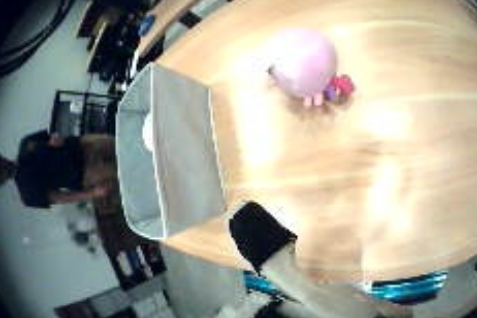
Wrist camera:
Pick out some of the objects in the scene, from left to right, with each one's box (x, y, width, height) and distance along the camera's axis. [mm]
1. gray fabric storage bin: [116, 64, 109, 176]; 238 mm
2. pink balloon: [268, 27, 69, 70]; 172 mm
3. small pink toy: [324, 74, 31, 27]; 194 mm

